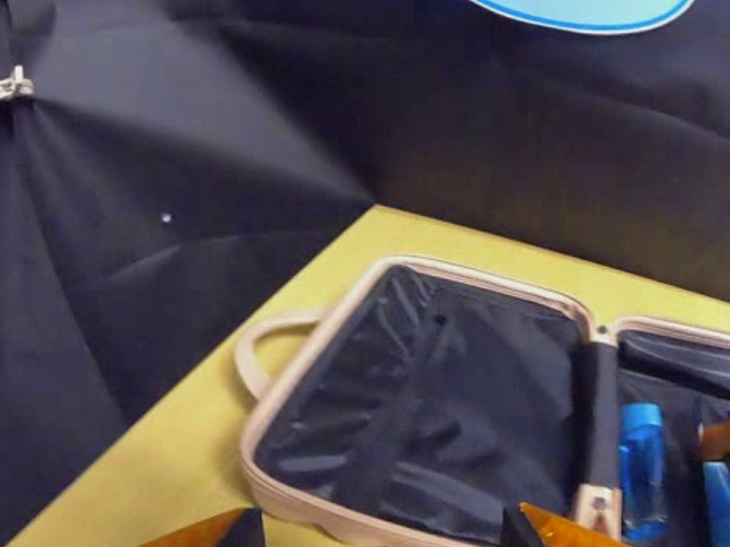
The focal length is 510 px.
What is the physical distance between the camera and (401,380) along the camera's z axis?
1.246ft

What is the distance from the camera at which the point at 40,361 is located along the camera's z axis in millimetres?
551

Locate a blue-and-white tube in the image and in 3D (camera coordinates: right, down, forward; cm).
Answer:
(722, 506), at (27.8, 20.6, 28.0)

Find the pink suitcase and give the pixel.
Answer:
(390, 532)

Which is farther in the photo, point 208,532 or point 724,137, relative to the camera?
point 724,137

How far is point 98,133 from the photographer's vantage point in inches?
21.33

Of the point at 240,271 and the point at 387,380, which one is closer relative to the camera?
the point at 387,380

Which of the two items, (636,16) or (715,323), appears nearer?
(636,16)

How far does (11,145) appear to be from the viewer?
48.0cm

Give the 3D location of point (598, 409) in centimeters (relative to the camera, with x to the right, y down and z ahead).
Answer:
(17.4, 11.5, 33.6)

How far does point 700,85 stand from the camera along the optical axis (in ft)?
1.32

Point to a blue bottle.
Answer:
[640, 470]

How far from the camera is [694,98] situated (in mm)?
416

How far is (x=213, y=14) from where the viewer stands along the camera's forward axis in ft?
1.75

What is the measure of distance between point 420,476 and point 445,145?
0.45 meters

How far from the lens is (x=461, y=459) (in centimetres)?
31.4

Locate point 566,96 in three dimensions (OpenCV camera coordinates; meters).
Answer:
(0.215, -0.218, 0.482)

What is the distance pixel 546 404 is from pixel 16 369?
2.001 feet

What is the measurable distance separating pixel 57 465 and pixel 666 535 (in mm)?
731

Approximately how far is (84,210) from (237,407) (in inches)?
15.05
